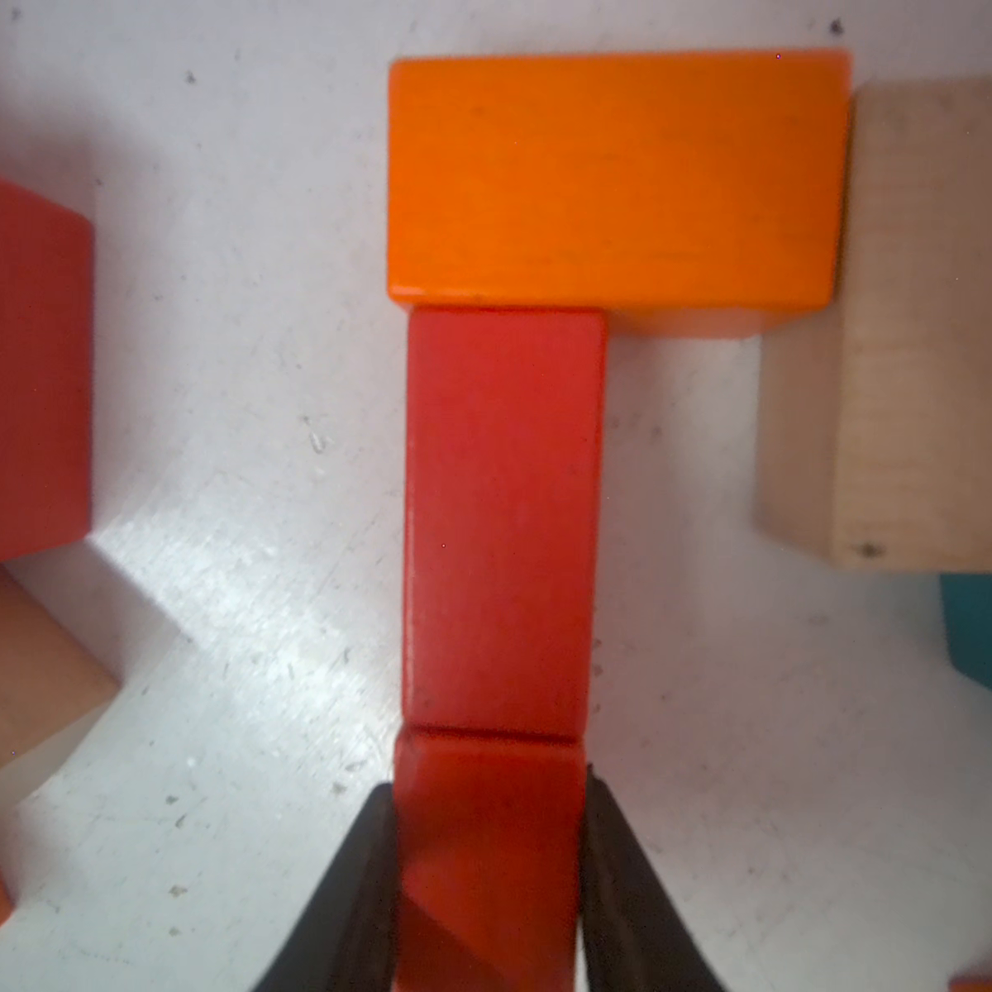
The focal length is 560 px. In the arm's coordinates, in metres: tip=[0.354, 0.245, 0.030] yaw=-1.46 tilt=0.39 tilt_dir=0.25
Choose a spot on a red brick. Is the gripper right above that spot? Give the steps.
Red brick: at (493, 858)
Where the gripper would land: (500, 812)
Offset right in the image ≈ -0.001 m
Offset up in the image ≈ 0.002 m
Image right, in the arm's axes = (cos(yaw), sin(yaw)) = (cos(-1.46), sin(-1.46)) = (0.111, -0.994)
Image up, in the arm's axes = (-sin(yaw), cos(yaw)) = (0.994, 0.111)
Move = offset right × image right + offset up × image up = -0.001 × (0.111, -0.994) + 0.002 × (0.994, 0.111) = (0.002, 0.001) m
Goal = tip + move = (0.354, 0.245) + (0.002, 0.001) = (0.356, 0.246) m
Length of the move = √(0.002² + 0.001²) = 0.002 m
Lined up (within 0.02 m)? 0.002 < 0.02, so yes
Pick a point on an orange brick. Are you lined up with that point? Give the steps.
Orange brick: at (611, 173)
Where the gripper would land: (500, 812)
Offset right in the image ≈ 0.014 m
Offset up in the image ≈ 0.092 m
Image right, in the arm's axes = (cos(yaw), sin(yaw)) = (cos(-1.46), sin(-1.46)) = (0.111, -0.994)
Image up, in the arm's axes = (-sin(yaw), cos(yaw)) = (0.994, 0.111)
Move = offset right × image right + offset up × image up = 0.014 × (0.111, -0.994) + 0.092 × (0.994, 0.111) = (0.093, -0.004) m
Goal = tip + move = (0.354, 0.245) + (0.093, -0.004) = (0.447, 0.241) m
Length of the move = √(0.093² + (-0.004)²) = 0.093 m
Lined up (within 0.02 m)? 0.093 ≥ 0.02, so no
